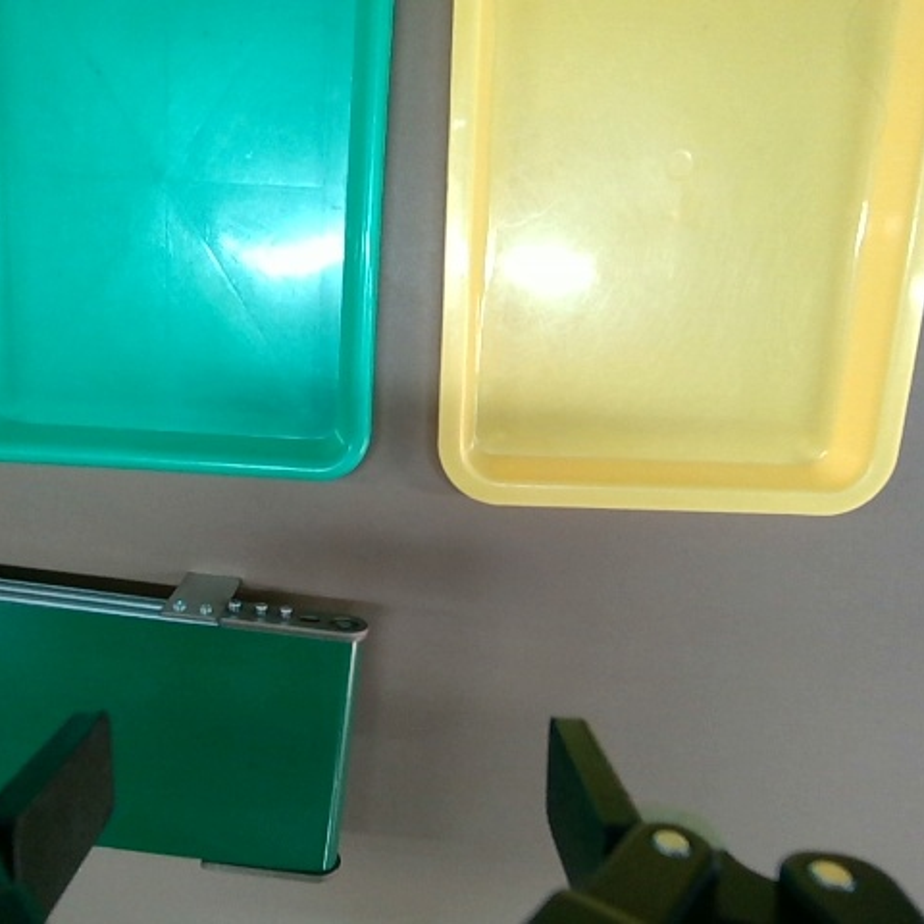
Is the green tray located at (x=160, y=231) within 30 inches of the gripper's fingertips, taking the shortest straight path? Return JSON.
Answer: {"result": true}
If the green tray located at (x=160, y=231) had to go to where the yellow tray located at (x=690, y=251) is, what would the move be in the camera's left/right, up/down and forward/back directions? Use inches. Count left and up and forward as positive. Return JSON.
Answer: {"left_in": -12.2, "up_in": -0.5, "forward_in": -0.3}
